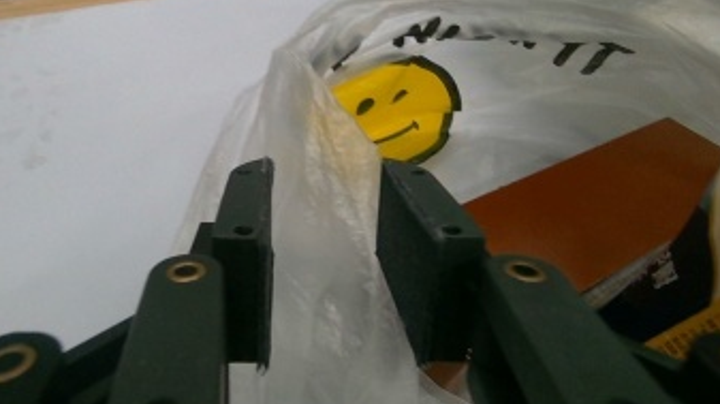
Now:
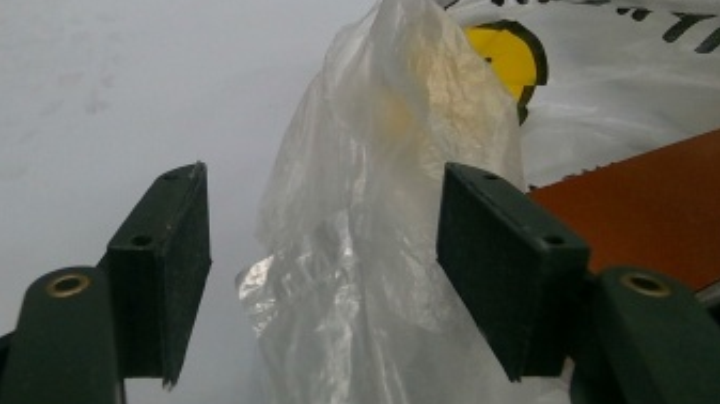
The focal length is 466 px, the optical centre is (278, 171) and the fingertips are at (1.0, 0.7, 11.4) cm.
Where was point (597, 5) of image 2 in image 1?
[485, 40]
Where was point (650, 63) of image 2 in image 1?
[545, 85]
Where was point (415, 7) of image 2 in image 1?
[293, 72]
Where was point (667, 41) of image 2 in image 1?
[557, 65]
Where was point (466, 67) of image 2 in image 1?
[335, 123]
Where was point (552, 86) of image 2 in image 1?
[468, 111]
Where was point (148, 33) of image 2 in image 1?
[88, 84]
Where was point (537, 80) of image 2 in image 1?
[452, 106]
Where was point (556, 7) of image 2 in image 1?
[452, 43]
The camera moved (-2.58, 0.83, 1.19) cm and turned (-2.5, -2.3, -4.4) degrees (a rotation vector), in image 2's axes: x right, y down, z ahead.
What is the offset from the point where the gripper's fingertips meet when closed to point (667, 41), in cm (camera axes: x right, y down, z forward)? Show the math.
Same point in image 1: (557, 65)
Lens distortion: small
With the camera's turn undone = (557, 65) rotated by (2.5, 2.3, 4.4) degrees = (595, 64)
Parallax in x = 595 − 667 = -72 px
Pixels from centre = 595 − 278 = 317 px
Depth = (focal length × move right − pixels from centre × move ahead) / parallax = (466 × (-2.58) − 317 × 1.19) / (-72) = (-1202.28 − 377.23) / (-72) = -1579.51 / (-72) = 21.9 cm
Right of the camera ≈ 18.5 cm
Down from the camera ≈ -6.2 cm
From the fingertips = (right, down, depth) − fingertips = (18.5, -6.2, 21.9) − (1.0, 0.7, 11.4) = (17.5, -6.9, 10.5) cm
Between the fingers? no
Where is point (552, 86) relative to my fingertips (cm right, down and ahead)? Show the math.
Same point in image 1: (468, 111)
Lens distortion: small
With the camera's turn undone = (468, 111) rotated by (2.5, 2.3, 4.4) degrees = (496, 105)
Parallax in x = 496 − 552 = -56 px
Pixels from centre = 496 − 278 = 218 px
Depth = (focal length × move right − pixels from centre × move ahead) / parallax = (466 × (-2.58) − 218 × 1.19) / (-56) = (-1202.28 − 259.42) / (-56) = -1461.7 / (-56) = 26.1 cm
Right of the camera ≈ 15.5 cm
Down from the camera ≈ -4.8 cm
From the fingertips = (right, down, depth) − fingertips = (15.5, -4.8, 26.1) − (1.0, 0.7, 11.4) = (14.5, -5.5, 14.7) cm
Between the fingers? no
